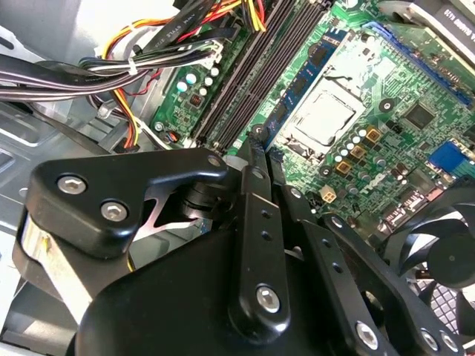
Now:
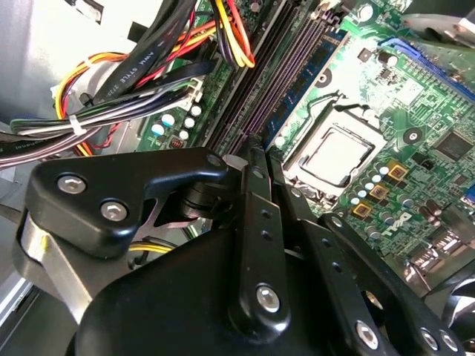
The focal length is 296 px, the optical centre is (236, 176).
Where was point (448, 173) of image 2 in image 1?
[415, 139]
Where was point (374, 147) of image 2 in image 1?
[355, 113]
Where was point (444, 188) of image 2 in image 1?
[412, 153]
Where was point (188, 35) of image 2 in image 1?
[219, 5]
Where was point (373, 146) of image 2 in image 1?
[354, 111]
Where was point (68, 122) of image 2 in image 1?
[127, 63]
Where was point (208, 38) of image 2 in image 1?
[230, 12]
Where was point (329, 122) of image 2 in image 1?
[320, 89]
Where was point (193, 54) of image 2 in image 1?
[218, 23]
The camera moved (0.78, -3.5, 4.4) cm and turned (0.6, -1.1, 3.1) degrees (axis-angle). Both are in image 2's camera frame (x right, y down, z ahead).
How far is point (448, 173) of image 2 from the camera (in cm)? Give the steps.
Same point in image 1: (415, 139)
Lens distortion: small
Corrected for the turn = (415, 139) rotated by (-0.6, 1.1, -3.1) degrees = (420, 132)
Parallax in y = 132 - 173 = -41 px
Pixels from centre = 132 - 176 = -44 px
Depth = (focal length · move down - pixels from centre · move ahead) / parallax = (296 · (-3.5) - (-44) · 4.4) / (-41) = (-1036 - (-193.6)) / (-41) = -842.4 / (-41) = 20.5 cm
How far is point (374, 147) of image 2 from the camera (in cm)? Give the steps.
Same point in image 1: (355, 113)
Lens distortion: small
Corrected for the turn = (355, 113) rotated by (-0.6, 1.1, -3.1) degrees = (358, 109)
Parallax in y = 109 - 147 = -38 px
Pixels from centre = 109 - 176 = -67 px
Depth = (focal length · move down - pixels from centre · move ahead) / parallax = (296 · (-3.5) - (-67) · 4.4) / (-38) = (-1036 - (-294.8)) / (-38) = -741.2 / (-38) = 19.5 cm
